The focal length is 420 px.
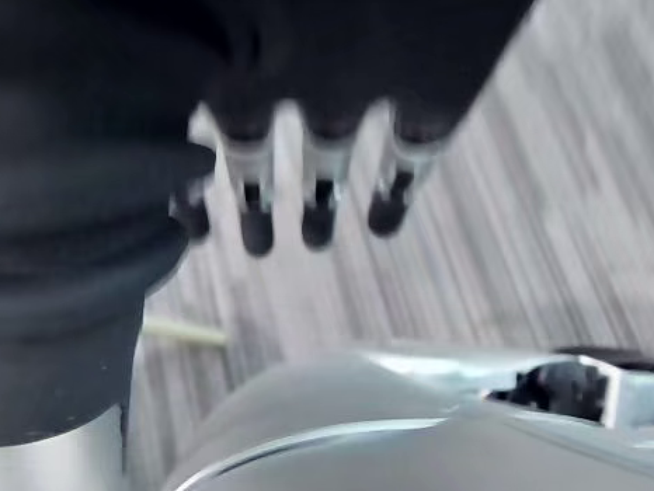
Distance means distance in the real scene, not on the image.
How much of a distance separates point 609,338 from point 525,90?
349mm

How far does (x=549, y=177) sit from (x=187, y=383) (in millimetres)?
629

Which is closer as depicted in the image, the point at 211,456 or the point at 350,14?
the point at 350,14

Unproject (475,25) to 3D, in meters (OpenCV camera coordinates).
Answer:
(0.024, -0.036, 0.075)

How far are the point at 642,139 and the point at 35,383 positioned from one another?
26.61 inches

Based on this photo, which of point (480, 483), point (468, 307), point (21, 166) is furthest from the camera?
point (468, 307)

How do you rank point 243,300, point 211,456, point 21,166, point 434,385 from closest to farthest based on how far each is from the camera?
point 21,166 < point 211,456 < point 434,385 < point 243,300

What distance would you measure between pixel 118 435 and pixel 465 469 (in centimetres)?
6.9

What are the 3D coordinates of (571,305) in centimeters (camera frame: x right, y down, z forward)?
(30.1, 7.5, 53.1)

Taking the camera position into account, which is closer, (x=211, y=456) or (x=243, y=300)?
(x=211, y=456)

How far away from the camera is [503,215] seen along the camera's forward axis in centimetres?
58.9

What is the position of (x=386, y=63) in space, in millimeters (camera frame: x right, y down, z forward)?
(10, -29, 72)

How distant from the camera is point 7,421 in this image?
0.06 m

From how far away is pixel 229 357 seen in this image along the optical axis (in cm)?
68.0

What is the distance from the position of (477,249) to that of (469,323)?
0.10m

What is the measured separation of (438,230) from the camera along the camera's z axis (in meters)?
0.61

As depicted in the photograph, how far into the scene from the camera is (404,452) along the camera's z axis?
78 mm

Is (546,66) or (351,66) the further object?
(546,66)

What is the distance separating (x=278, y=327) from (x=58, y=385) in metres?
0.61

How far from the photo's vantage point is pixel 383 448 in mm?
78

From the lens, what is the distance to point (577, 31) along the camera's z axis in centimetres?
62.0

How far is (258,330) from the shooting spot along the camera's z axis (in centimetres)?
67.5

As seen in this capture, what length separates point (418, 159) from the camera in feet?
0.49
